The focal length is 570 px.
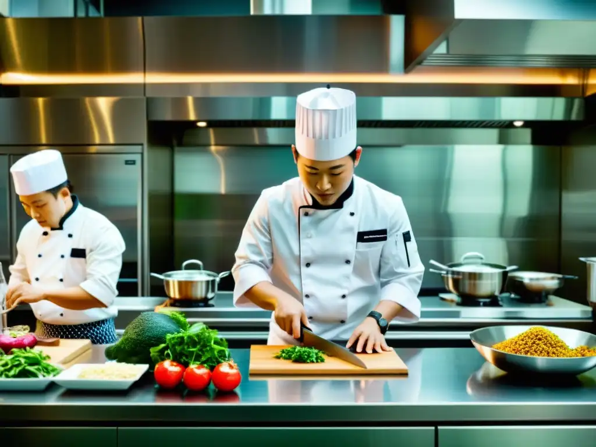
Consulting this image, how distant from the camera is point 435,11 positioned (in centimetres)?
272

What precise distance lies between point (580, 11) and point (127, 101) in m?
2.55

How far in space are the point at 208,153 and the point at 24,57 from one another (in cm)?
137

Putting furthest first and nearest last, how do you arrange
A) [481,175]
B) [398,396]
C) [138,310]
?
[481,175], [138,310], [398,396]

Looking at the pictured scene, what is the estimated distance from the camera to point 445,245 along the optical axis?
13.5ft

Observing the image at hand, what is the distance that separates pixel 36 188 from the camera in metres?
2.37

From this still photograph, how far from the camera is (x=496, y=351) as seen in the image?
1563mm

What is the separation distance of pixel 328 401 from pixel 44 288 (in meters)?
1.62

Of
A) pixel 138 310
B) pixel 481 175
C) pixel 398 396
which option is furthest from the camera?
pixel 481 175

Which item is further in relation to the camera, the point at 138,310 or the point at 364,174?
the point at 364,174

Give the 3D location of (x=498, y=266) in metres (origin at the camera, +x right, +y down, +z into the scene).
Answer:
(1.28, 0.28, 3.60)

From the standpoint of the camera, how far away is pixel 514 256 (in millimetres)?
4121

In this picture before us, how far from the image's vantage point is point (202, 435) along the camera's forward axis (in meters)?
1.38

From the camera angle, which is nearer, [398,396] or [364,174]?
[398,396]

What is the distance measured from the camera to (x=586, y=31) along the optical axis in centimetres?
250

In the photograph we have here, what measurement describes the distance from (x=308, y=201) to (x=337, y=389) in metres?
0.76

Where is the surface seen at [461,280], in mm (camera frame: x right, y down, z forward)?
(948, 328, 3273)

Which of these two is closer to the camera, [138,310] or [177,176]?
[138,310]

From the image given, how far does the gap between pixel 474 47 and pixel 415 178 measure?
1.54 meters

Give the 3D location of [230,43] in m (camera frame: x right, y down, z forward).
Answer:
(-0.44, -1.17, 3.67)

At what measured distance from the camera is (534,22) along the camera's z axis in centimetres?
241

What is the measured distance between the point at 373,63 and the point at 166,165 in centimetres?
158

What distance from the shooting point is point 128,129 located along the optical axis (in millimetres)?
3572
